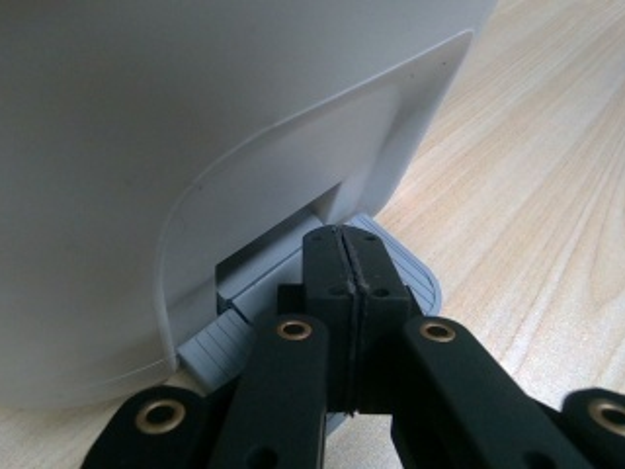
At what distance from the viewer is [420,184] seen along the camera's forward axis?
163 mm

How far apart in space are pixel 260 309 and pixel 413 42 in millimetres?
62

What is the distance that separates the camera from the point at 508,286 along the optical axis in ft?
0.462

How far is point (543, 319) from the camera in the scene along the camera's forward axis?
0.443ft

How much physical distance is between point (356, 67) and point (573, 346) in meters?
0.119

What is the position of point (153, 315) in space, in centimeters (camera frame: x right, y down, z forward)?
(-2.6, 1.3, 6.9)

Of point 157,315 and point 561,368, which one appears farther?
point 561,368

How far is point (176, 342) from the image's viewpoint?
8.3 centimetres

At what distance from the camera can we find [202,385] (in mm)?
87

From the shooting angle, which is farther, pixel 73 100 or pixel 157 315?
pixel 157 315

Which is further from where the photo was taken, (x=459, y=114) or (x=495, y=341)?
(x=459, y=114)

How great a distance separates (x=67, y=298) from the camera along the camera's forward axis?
54 millimetres

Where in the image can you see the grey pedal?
(409, 272)

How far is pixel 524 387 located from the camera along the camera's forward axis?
120 mm

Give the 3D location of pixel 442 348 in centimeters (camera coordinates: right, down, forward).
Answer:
(1.9, 1.7, 6.4)

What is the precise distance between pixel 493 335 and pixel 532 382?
0.052 feet

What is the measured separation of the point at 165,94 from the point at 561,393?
0.430 feet

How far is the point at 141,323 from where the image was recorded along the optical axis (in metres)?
0.069
